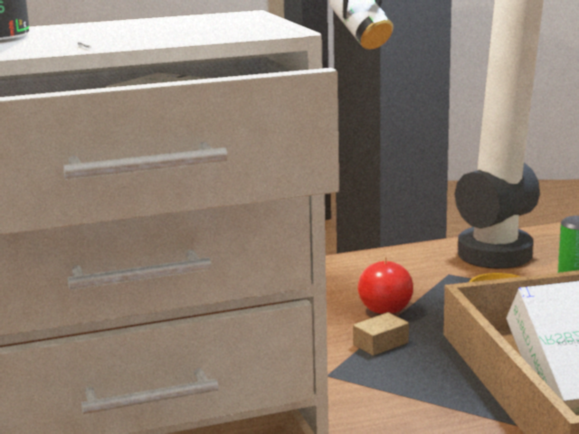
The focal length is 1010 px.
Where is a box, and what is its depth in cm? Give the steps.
Pixel: (380, 334)
Edge pixels: (353, 343), (408, 324)
Span in pixels = sqrt((408 - 353)^2 + (343 - 324)^2) = 58 px
True span: about 8.0 cm
Distance = focal length * true span / span in pixels = 1010 * 8.0 / 58 = 139.3 cm
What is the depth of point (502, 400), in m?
1.215
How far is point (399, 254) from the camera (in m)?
1.714
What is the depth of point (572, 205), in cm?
410.0
